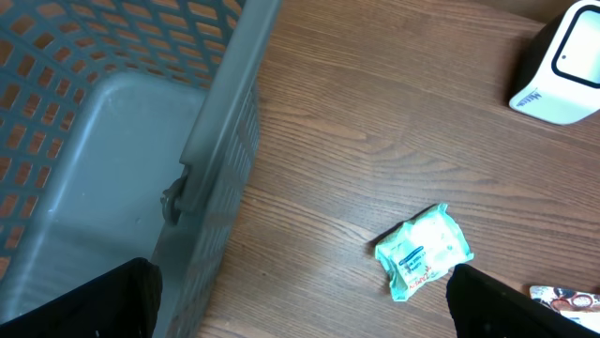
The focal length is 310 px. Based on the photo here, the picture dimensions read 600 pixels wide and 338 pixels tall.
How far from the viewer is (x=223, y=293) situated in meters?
0.382

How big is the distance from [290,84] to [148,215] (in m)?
0.253

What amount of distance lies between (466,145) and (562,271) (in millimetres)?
197

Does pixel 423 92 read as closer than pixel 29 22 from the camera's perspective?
No

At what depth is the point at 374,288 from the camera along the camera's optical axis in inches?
15.05

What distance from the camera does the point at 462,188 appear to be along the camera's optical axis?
1.322 ft

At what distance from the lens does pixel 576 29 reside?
0.354 meters

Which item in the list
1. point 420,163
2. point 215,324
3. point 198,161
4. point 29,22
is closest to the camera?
point 198,161

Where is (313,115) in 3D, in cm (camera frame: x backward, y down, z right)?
(-42.1, -7.5, 1.7)

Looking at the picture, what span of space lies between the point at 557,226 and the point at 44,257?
0.649m

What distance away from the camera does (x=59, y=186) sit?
376mm

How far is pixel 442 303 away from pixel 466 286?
0.347 meters

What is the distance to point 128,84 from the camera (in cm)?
40.4

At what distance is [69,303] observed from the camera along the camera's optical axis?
65mm

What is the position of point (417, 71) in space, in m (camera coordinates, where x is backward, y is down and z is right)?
(-0.432, -0.140, 0.166)

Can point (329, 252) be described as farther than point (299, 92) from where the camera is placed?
No

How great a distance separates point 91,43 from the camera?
336mm

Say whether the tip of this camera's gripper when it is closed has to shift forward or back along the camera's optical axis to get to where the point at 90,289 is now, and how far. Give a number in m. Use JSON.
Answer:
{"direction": "back", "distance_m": 0.024}

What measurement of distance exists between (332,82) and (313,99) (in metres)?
0.037

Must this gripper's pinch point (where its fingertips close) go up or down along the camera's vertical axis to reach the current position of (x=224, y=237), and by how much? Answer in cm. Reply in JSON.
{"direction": "down", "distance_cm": 4.4}

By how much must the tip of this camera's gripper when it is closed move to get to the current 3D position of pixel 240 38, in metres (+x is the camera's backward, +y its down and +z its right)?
(-0.070, -0.105, -0.032)

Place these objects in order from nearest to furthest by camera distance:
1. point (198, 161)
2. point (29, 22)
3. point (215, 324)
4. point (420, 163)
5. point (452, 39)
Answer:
point (198, 161)
point (29, 22)
point (215, 324)
point (420, 163)
point (452, 39)

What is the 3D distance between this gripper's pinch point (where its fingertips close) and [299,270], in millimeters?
306

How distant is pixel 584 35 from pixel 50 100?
61.4cm

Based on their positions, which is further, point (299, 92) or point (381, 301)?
point (299, 92)

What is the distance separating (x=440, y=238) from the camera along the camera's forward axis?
14.55 inches

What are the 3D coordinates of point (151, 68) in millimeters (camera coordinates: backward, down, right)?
(-380, -128, -188)
